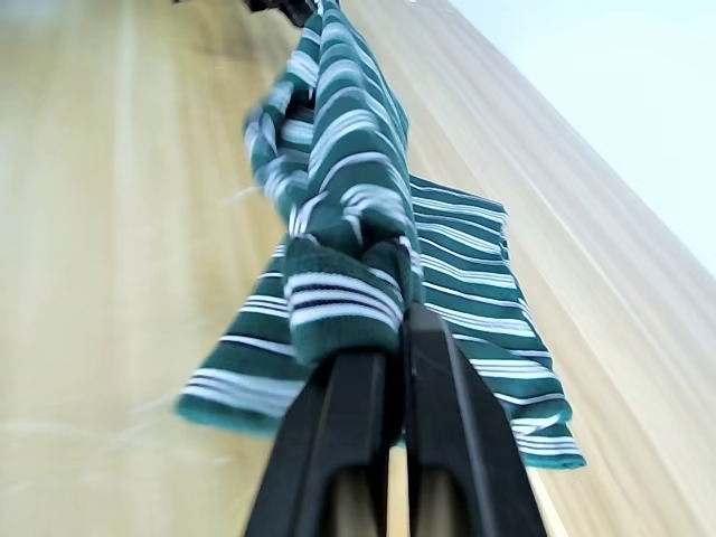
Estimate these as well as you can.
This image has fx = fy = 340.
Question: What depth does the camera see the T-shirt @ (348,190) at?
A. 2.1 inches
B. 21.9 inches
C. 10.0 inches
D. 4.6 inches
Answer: D. 4.6 inches

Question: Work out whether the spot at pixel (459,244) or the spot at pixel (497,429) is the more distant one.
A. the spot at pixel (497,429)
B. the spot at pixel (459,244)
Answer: B. the spot at pixel (459,244)

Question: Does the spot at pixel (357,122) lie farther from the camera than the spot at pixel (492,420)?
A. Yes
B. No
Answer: A. Yes

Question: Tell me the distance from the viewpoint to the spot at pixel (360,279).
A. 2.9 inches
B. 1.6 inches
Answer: A. 2.9 inches

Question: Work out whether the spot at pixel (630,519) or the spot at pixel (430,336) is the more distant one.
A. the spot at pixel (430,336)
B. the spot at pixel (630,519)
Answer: B. the spot at pixel (630,519)

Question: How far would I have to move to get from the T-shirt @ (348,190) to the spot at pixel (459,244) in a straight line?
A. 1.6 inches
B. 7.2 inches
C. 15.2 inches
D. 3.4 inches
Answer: B. 7.2 inches

